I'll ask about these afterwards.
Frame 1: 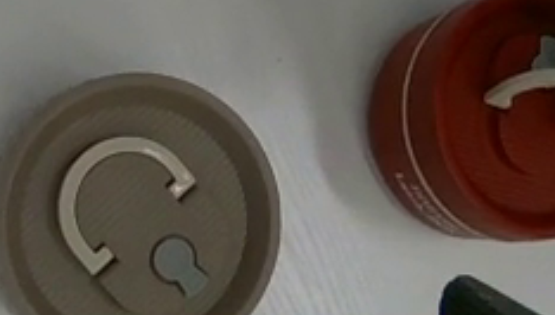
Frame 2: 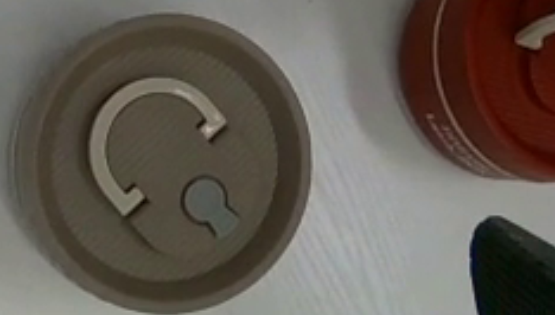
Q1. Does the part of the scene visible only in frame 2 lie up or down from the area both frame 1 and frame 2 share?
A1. Down

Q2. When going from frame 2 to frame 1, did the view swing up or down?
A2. Up

